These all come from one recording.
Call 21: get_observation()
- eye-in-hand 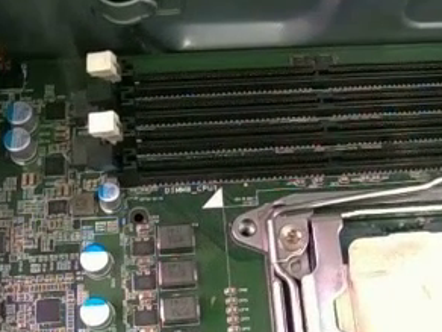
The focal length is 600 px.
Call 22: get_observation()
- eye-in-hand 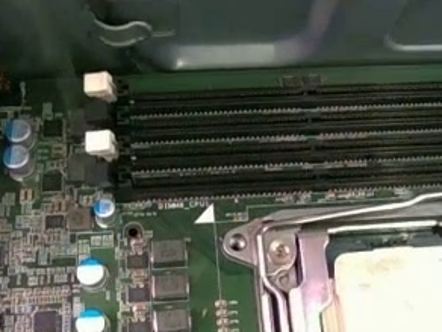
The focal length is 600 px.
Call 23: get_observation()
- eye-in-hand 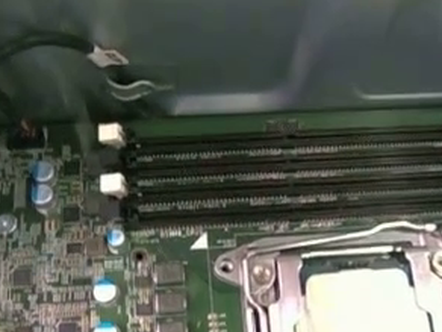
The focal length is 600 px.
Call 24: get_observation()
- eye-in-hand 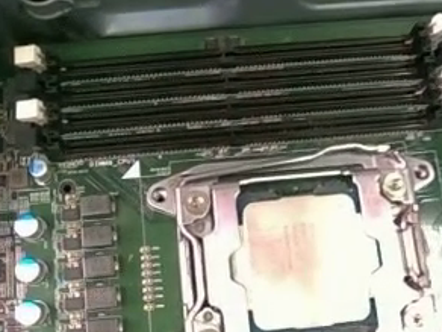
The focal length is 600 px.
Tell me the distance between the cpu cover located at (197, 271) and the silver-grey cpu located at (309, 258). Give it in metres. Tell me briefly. Roughly 0.037 m in a straight line.
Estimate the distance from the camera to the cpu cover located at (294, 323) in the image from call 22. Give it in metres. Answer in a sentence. The depth is 0.175 m.
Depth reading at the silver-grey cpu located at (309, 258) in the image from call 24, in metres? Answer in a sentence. It's about 0.199 m away.
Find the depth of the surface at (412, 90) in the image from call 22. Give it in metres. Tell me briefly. Depth: 0.209 m.
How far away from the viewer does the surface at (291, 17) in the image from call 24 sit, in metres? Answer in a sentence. It's 0.229 m away.
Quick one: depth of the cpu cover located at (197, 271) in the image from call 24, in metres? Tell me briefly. Somewhere near 0.200 m.
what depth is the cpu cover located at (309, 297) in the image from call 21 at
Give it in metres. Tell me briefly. Approximately 0.169 m.
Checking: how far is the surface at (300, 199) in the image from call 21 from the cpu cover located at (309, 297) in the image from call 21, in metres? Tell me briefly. Best guess: 0.031 m.
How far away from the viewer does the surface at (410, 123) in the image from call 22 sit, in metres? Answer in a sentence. I'd say 0.204 m.
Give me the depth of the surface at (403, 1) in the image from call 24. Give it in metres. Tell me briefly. Maybe 0.227 m.
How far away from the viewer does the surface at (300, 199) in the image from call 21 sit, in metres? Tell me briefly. Approximately 0.183 m.
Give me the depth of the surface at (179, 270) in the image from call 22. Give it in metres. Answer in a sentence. It's about 0.180 m away.
